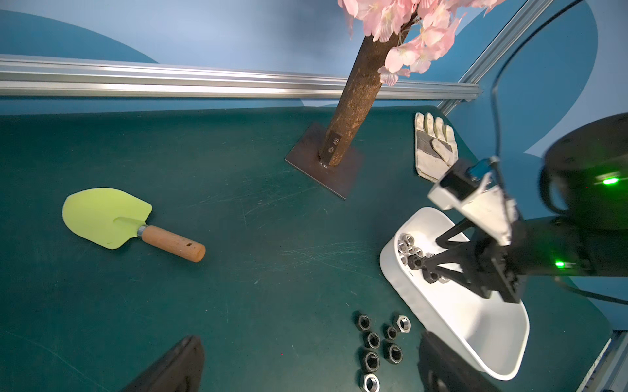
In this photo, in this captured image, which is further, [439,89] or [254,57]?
[439,89]

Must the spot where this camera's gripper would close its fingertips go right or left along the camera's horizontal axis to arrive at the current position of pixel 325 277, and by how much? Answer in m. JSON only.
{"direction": "right", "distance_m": 0.023}

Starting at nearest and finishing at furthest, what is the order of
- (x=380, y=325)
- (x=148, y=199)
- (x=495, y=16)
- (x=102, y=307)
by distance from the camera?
(x=102, y=307) → (x=148, y=199) → (x=380, y=325) → (x=495, y=16)

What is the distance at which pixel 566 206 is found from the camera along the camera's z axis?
0.643 ft

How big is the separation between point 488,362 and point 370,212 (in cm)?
28.2

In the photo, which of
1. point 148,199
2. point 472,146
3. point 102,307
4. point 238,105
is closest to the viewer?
point 102,307

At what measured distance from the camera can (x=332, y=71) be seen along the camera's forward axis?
0.469 metres

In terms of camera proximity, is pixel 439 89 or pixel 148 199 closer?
pixel 148 199

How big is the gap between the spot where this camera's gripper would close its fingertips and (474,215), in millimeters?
230

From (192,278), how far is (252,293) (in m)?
0.080

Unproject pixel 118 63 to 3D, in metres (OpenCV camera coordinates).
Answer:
(-0.265, -0.193, 0.305)

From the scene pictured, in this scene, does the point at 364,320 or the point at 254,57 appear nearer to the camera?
the point at 364,320

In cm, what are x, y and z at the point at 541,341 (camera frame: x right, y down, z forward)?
(45.3, 23.6, 42.7)

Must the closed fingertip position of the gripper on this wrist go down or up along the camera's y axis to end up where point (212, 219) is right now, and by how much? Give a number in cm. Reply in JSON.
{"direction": "up", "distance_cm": 3.9}

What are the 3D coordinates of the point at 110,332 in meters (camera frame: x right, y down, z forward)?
(-0.221, 0.125, 0.242)

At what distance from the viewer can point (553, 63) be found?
1.721 ft

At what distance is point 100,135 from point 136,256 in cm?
19.9

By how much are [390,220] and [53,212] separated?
0.508 meters

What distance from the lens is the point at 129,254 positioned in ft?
0.916

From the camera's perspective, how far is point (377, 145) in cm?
52.8

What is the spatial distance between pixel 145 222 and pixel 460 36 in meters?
0.766

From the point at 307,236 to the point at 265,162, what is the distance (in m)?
0.152

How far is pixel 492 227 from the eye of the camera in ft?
0.768

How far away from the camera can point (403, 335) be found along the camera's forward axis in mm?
344

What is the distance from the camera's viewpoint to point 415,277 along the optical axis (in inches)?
15.55

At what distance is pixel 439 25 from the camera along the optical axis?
228 mm

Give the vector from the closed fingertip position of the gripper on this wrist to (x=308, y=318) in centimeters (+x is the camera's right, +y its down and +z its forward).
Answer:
(-0.3, 9.1, 21.6)
